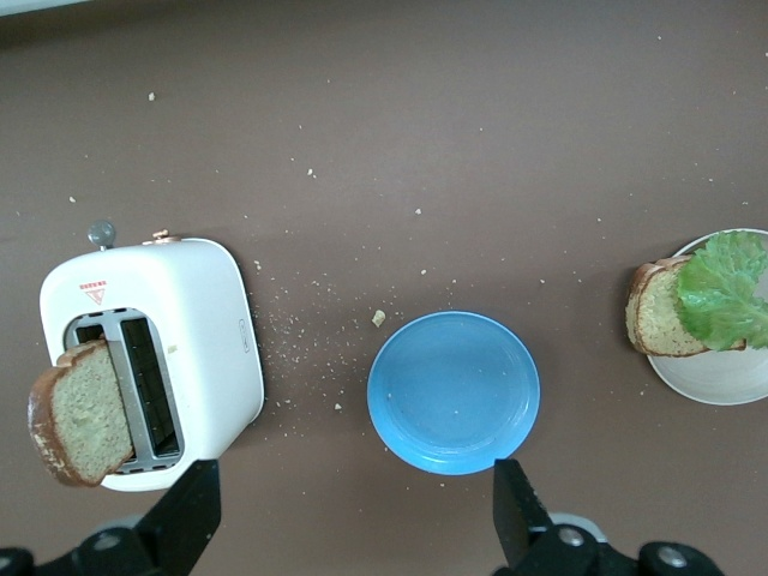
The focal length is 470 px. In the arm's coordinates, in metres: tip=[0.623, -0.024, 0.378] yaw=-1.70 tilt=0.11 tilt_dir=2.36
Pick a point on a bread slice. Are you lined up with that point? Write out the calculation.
Bread slice: at (82, 413)
Where the gripper would land: (401, 289)
Gap right in the image: about -0.247 m
Gap up in the image: about -0.062 m
Image right, in the arm's axes = (cos(yaw), sin(yaw)) = (cos(-1.70), sin(-1.70)) = (-0.129, -0.992)
Image up, in the arm's axes = (-sin(yaw), cos(yaw)) = (0.992, -0.129)
Move = gap right * image right + gap up * image up = -0.247 * (-0.129, -0.992) + (-0.062) * (0.992, -0.129) = (-0.030, 0.253) m
New position = tip + move = (0.623, -0.024) + (-0.030, 0.253) = (0.593, 0.229) m
Distance to move = sqrt((-0.030)^2 + 0.253^2) = 0.255 m
Lined up (within 0.02 m)? 0.255 >= 0.02, so no
